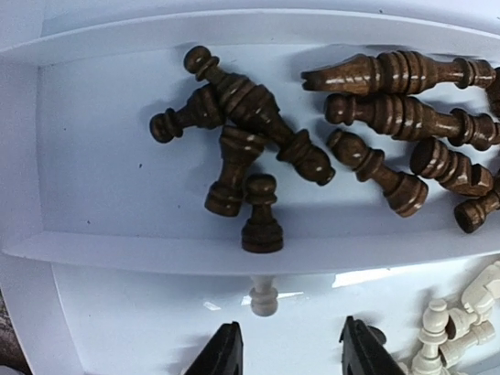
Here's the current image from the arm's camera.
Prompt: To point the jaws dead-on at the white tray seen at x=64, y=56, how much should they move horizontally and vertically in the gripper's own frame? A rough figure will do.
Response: 9cm to the left, 9cm up

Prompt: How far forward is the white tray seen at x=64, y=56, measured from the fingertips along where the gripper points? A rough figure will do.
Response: around 5cm

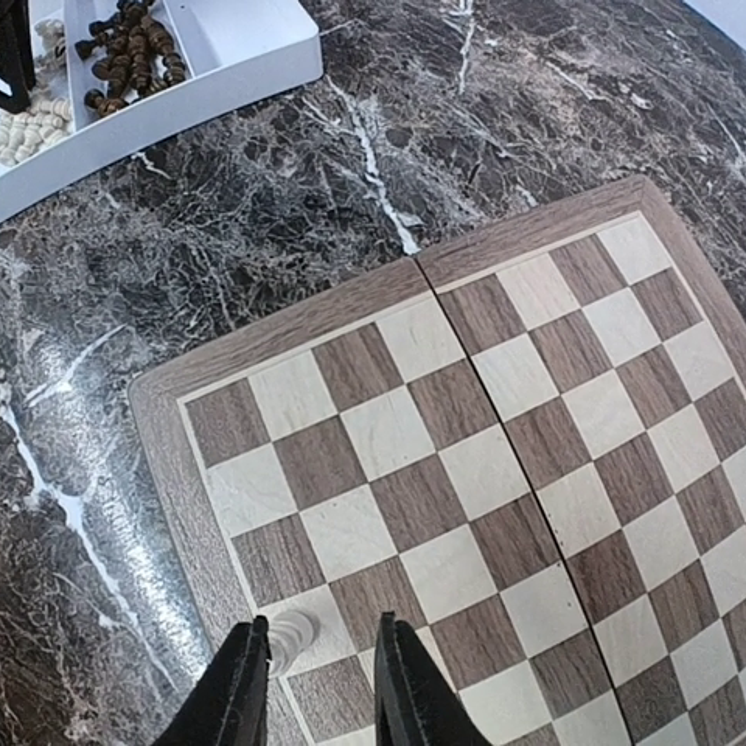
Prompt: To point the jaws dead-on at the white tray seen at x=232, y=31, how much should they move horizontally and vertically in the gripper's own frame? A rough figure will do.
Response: 7cm to the left, 17cm up

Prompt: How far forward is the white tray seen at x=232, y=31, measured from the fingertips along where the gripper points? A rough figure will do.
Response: around 35cm

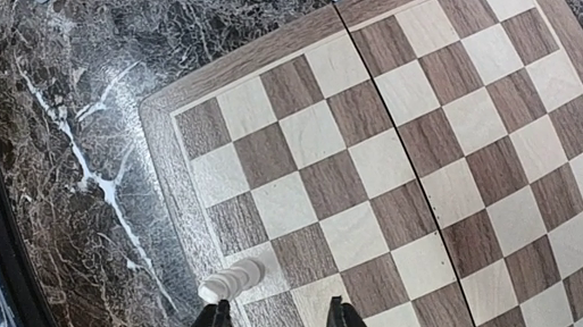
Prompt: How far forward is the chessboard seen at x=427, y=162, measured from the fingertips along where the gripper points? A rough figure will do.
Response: around 11cm

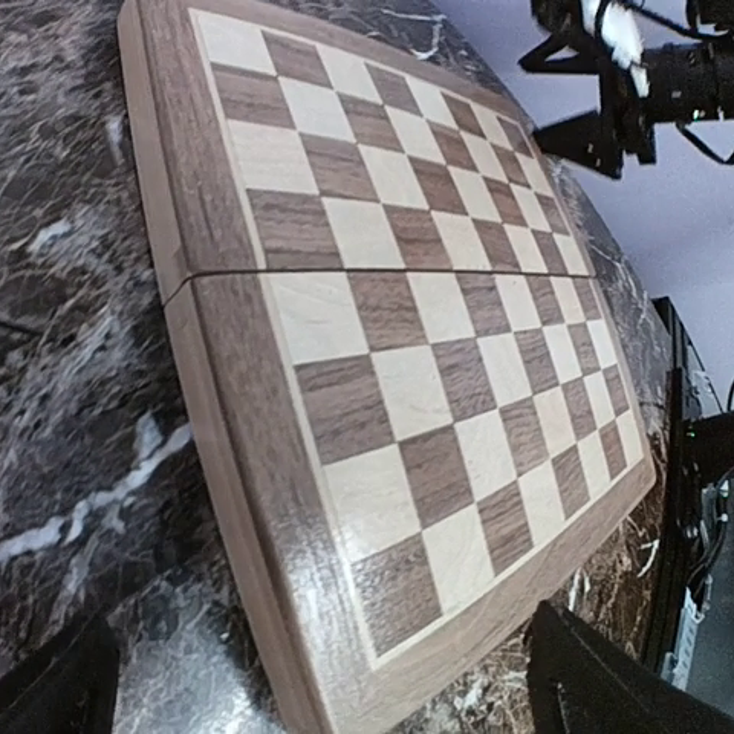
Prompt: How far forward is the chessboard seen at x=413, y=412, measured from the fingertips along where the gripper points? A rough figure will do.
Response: around 9cm

